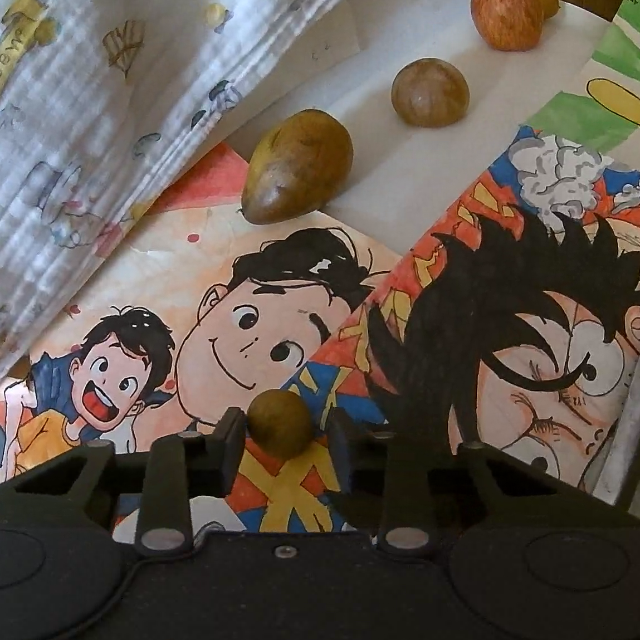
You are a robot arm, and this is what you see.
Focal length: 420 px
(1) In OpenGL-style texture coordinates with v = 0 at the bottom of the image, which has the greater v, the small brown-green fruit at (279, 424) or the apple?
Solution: the apple
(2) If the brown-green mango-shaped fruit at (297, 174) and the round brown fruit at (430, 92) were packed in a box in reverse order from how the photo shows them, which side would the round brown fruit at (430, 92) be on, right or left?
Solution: left
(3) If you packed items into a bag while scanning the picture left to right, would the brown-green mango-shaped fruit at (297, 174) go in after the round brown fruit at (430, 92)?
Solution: no
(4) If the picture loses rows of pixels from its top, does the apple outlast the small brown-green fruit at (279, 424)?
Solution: no
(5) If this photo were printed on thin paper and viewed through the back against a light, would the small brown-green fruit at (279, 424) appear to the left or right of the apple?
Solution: right
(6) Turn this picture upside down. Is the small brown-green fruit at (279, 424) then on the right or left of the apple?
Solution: right
